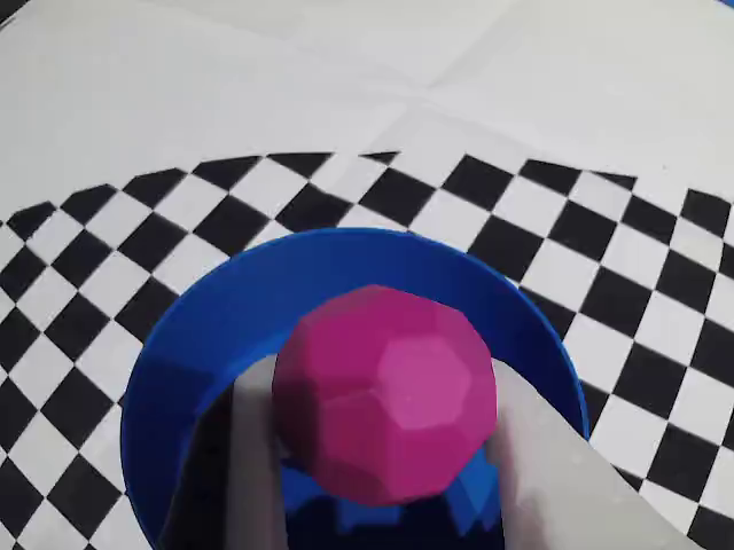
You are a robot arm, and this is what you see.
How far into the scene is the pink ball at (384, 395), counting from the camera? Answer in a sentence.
From the look of it, the pink ball at (384, 395) is 0.087 m from the camera.
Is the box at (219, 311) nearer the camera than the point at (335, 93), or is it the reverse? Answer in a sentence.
Looking at the box at (219, 311) and the point at (335, 93), what sits nearer the lens is the box at (219, 311).
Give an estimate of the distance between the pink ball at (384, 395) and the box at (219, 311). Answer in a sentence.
The estimated distance from the box at (219, 311) to the pink ball at (384, 395) is 0.082 m.
